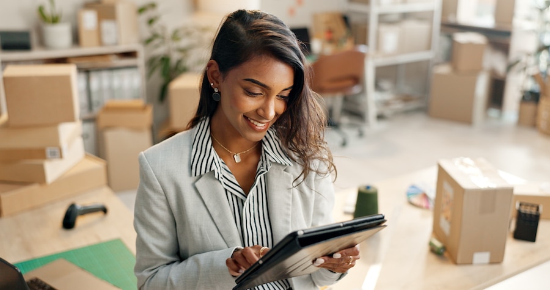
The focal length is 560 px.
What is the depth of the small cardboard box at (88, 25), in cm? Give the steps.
Opposite edges: (87, 8), (90, 46)
Actual size: about 27.5 cm
Apparent size = sqrt((90 - 87)^2 + (46 - 8)^2) = 38 px
Distance = focal length * actual size / apparent size = 560 * 27.5 / 38 = 405.3 cm
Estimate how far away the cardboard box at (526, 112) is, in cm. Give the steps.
Opposite edges: (527, 101), (527, 126)
Actual size: about 23.9 cm
Apparent size = 126 - 101 = 25 px
Distance = focal length * actual size / apparent size = 560 * 23.9 / 25 = 535.4 cm
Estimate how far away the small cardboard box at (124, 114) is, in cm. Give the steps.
Opposite edges: (97, 114), (152, 114)
Actual size: about 38.0 cm
Apparent size = 152 - 97 = 55 px
Distance = focal length * actual size / apparent size = 560 * 38.0 / 55 = 386.9 cm
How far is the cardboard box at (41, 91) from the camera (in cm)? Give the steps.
Opposite edges: (5, 95), (78, 95)
Actual size: about 33.9 cm
Apparent size = 78 - 5 = 73 px
Distance = focal length * actual size / apparent size = 560 * 33.9 / 73 = 260.1 cm
